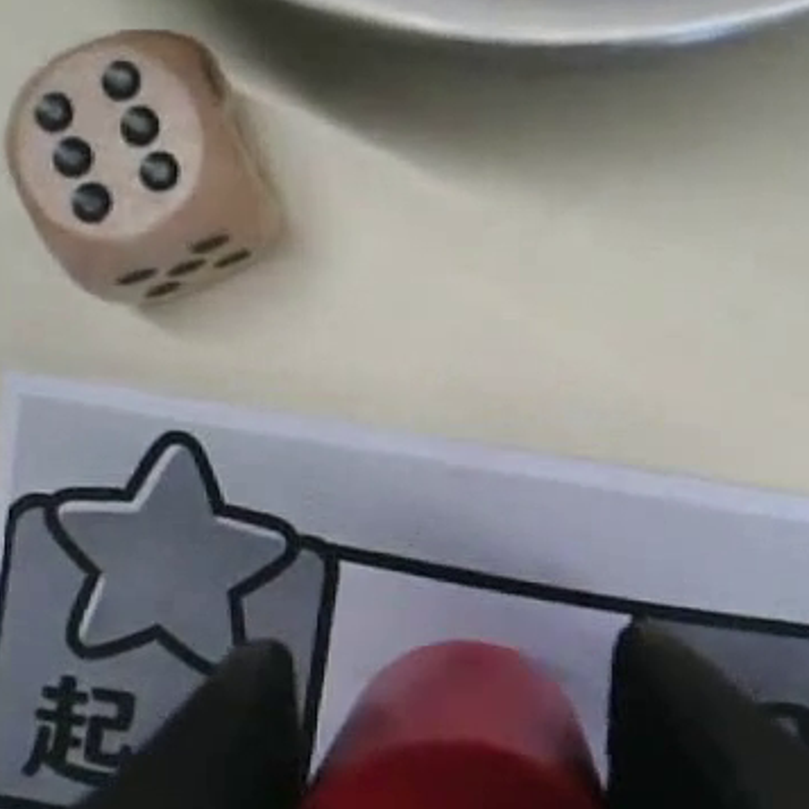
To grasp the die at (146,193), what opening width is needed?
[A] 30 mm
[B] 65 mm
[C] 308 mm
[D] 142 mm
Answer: A
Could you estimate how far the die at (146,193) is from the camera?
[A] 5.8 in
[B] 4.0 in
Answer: A
